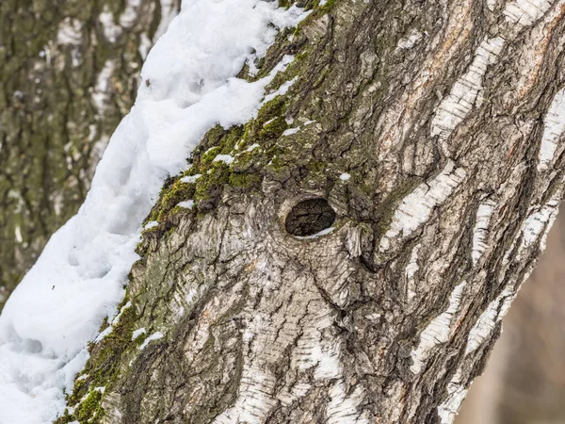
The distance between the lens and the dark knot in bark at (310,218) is 75.3cm.
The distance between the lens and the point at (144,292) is 79.1cm.
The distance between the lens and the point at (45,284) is 90.5cm.
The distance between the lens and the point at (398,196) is 74.0cm.
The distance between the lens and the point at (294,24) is 79.9cm.
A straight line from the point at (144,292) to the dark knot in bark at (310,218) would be 18.6cm long.
